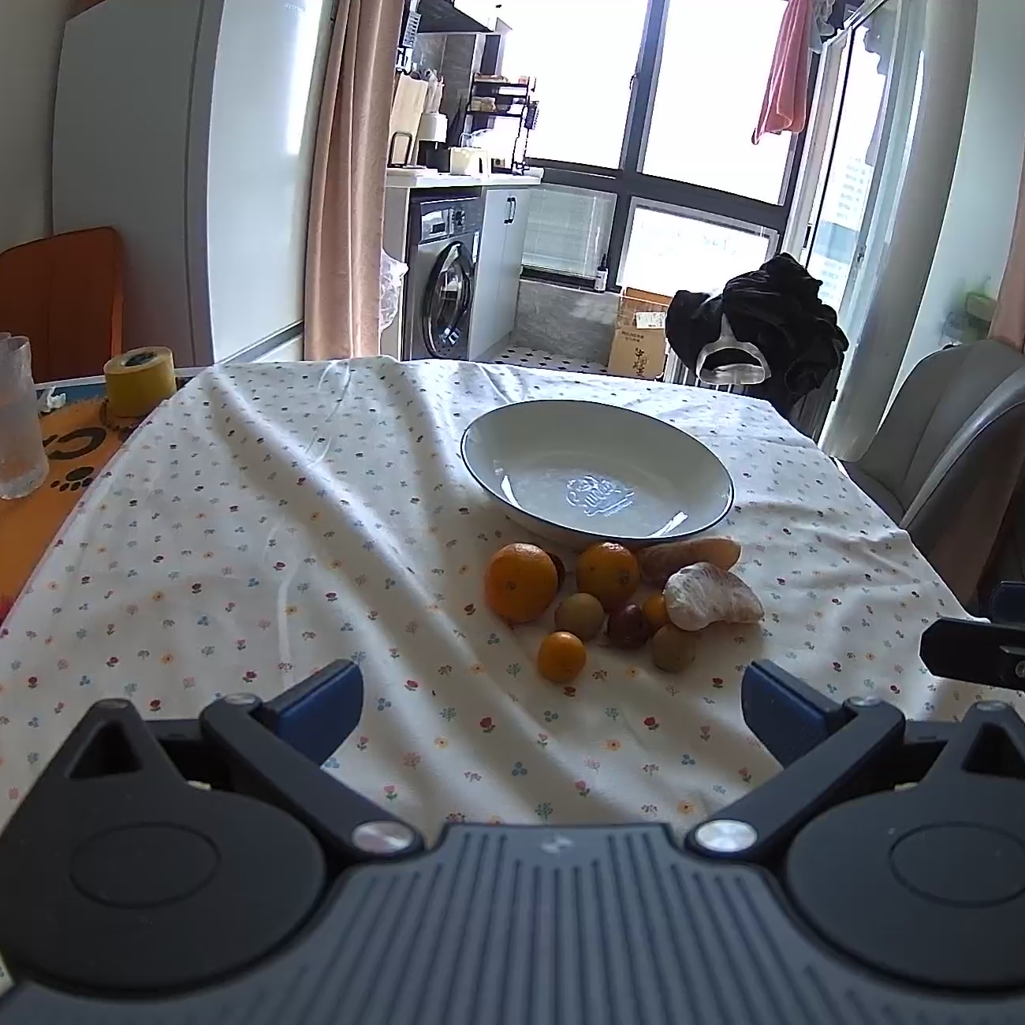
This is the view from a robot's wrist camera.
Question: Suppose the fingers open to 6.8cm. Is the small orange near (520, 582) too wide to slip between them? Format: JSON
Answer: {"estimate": false}

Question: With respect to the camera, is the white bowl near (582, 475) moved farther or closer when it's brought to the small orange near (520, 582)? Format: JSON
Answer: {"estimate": "closer"}

